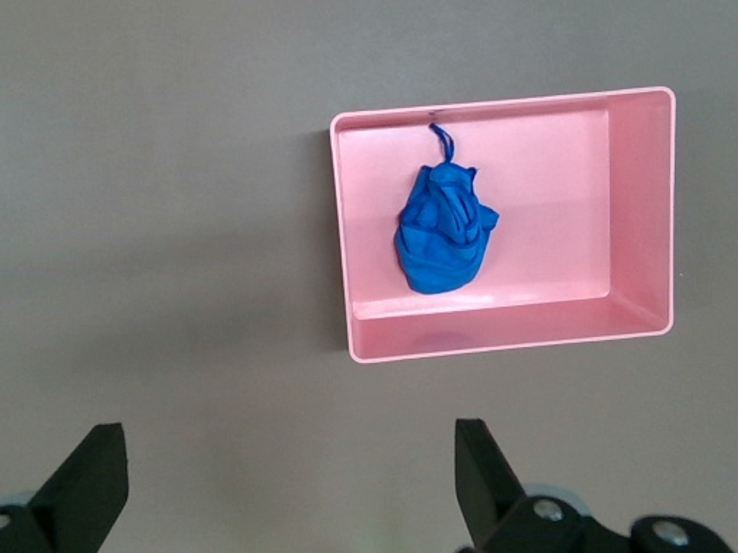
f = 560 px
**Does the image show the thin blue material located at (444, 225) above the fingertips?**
Yes

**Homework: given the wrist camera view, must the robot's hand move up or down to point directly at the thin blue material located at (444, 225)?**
up

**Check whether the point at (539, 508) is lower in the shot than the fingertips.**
Yes

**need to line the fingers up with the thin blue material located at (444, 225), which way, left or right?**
right

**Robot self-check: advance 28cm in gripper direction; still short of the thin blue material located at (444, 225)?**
Yes

